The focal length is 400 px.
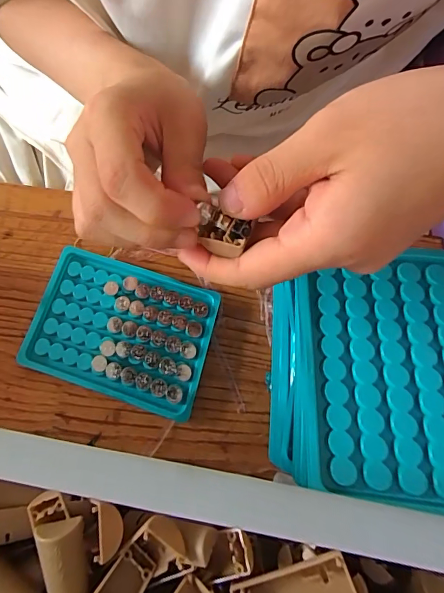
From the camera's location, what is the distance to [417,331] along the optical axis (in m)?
0.247

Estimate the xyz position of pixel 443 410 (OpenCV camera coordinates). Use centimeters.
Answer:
(10.6, 5.1, 23.6)

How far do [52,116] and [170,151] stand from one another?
0.202 meters

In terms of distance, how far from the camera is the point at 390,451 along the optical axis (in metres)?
0.229

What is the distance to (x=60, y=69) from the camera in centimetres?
23.3

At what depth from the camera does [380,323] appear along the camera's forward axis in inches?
9.70

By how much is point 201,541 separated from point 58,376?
152mm

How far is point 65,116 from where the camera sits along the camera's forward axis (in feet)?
0.960

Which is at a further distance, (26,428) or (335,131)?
(26,428)

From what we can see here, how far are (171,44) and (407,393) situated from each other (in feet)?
0.779

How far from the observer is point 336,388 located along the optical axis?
236mm

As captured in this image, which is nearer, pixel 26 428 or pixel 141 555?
pixel 141 555

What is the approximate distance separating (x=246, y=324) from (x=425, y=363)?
0.407ft

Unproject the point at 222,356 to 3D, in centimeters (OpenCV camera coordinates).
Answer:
(-0.3, 4.0, 32.1)

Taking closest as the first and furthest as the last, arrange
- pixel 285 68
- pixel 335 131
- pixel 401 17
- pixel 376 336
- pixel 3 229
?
pixel 335 131 → pixel 401 17 → pixel 285 68 → pixel 376 336 → pixel 3 229

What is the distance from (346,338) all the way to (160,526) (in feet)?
0.432

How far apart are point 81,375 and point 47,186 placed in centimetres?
17.6

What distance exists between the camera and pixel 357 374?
0.239m

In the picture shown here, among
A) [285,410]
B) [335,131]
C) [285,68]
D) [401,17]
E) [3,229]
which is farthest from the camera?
[3,229]

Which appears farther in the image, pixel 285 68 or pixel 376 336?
pixel 376 336

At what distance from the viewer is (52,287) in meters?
0.304

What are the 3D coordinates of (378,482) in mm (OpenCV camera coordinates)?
(70, 82, 226)

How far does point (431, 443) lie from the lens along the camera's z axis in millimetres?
232
